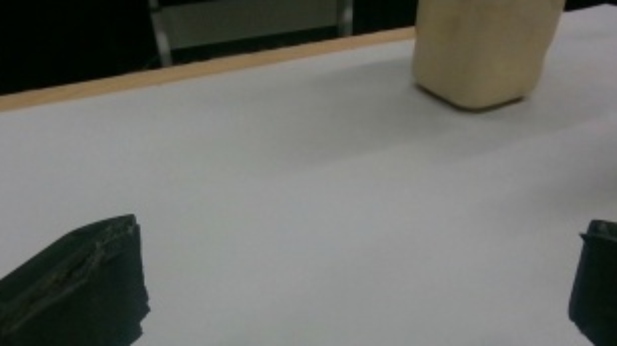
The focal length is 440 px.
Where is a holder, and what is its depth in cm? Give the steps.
Position in the image: (485, 39)
Opposite edges: (415, 45), (549, 45)
Size in pixels = 549 - 415 = 134 px
Actual size ~ 9.7 cm
Depth = focal length * actual size / size in pixels = 440 * 9.7 / 134 = 31.9 cm
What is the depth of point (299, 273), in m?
0.204
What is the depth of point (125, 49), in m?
1.565
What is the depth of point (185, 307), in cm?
18.8
